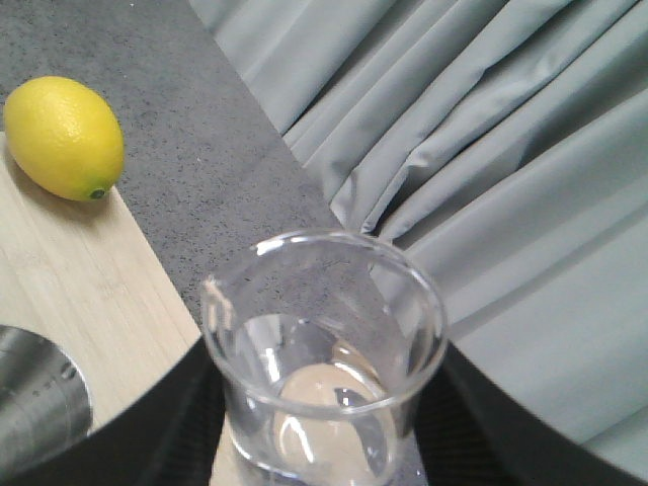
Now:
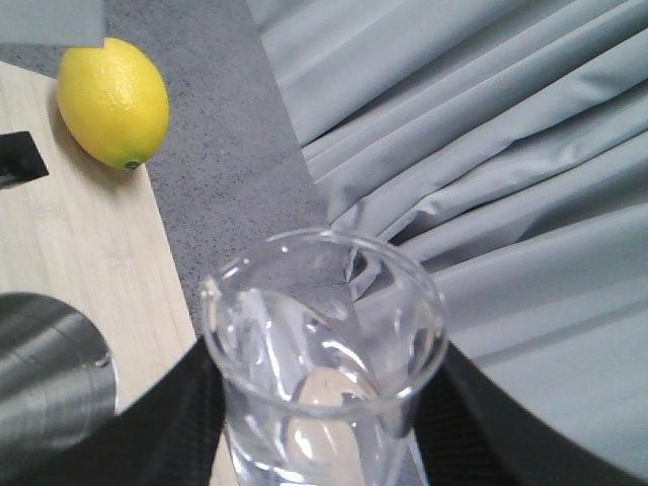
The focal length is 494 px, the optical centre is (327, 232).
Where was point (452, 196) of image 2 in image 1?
[438, 143]
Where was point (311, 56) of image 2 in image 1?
[267, 42]
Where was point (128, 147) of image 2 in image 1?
[87, 178]
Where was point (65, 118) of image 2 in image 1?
[21, 166]
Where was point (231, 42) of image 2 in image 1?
[184, 50]
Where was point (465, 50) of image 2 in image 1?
out of view
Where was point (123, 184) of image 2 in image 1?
[98, 216]
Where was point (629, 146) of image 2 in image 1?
[603, 42]
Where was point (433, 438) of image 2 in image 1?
on the gripper
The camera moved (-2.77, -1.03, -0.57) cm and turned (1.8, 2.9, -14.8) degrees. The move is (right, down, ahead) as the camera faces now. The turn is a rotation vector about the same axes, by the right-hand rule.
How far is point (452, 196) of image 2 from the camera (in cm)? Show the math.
Same point in image 1: (438, 143)
Lens distortion: small
Without the rotation = (438, 143) rotated by (-1.8, -2.9, 14.8) degrees = (429, 187)
Shift in x = 429 - 452 = -23 px
Pixels from centre = 429 - 327 = 102 px
Depth = (focal length * move right - pixels from centre * move ahead) / shift = (494 * (-2.77) - 102 * (-0.57)) / (-23) = (-1368.38 - (-58.14)) / (-23) = -1310.24 / (-23) = 57.0 cm
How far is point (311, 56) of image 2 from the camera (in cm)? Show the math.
Same point in image 1: (267, 42)
Lens distortion: small
Without the rotation = (267, 42) rotated by (-1.8, -2.9, 14.8) degrees = (291, 46)
Shift in x = 291 - 311 = -20 px
Pixels from centre = 291 - 327 = -36 px
Depth = (focal length * move right - pixels from centre * move ahead) / shift = (494 * (-2.77) - (-36) * (-0.57)) / (-20) = (-1368.38 - 20.52) / (-20) = -1388.9 / (-20) = 69.4 cm
